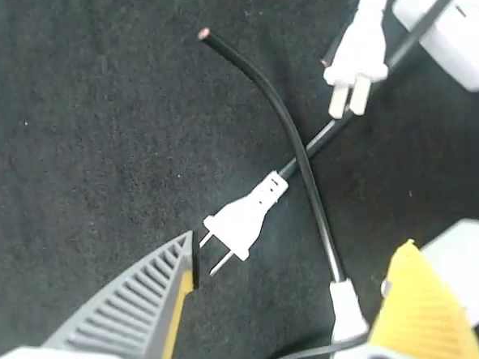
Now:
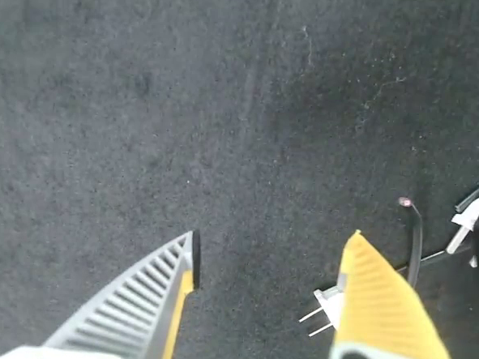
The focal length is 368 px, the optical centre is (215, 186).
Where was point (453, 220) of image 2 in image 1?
[325, 76]
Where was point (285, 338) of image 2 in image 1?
hidden
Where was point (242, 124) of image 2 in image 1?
[58, 40]
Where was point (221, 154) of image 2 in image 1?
[48, 78]
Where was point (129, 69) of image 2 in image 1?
out of view
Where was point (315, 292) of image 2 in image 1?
[205, 219]
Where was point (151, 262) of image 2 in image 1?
on the gripper
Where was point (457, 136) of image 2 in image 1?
out of view
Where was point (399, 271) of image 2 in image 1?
[292, 161]
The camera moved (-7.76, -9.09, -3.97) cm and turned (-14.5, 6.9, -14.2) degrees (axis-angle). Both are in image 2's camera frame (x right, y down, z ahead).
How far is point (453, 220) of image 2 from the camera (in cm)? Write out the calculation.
Match in image 1: (325, 76)
Lens distortion: small
Without the rotation = (325, 76) rotated by (14.5, -6.9, 14.2) degrees = (324, -1)
Disparity in y = -1 − 220 = -221 px
Pixels from centre = -1 − 186 = -187 px
Depth = (focal length × move down − pixels from centre × move ahead) ÷ disparity = (368 × (-9.09) − (-187) × (-3.97)) ÷ (-221) = (-3345.12 − 742.39) ÷ (-221) = -4087.51 ÷ (-221) = 18.5 cm
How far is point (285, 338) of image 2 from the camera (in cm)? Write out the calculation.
Match in image 1: hidden, so can't triangulate
Depth ≈ 21.6 cm
